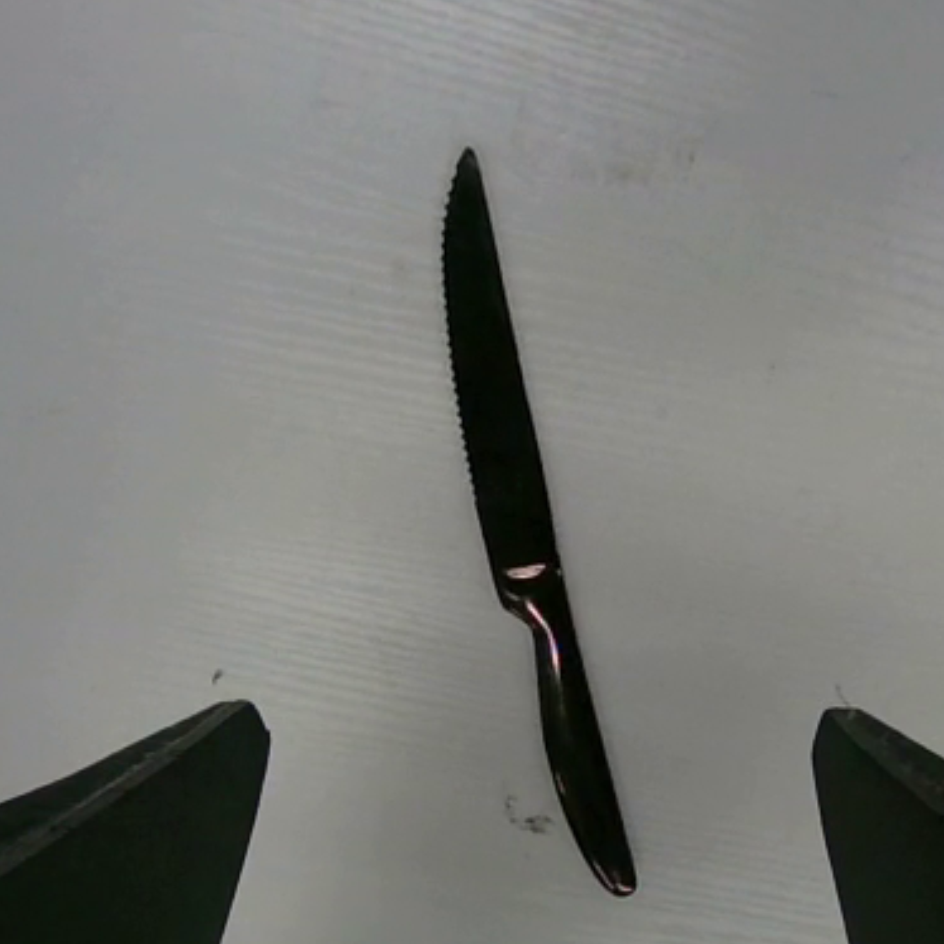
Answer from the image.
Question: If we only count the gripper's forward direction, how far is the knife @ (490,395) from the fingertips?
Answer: about 4.9 in

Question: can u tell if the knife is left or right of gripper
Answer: left

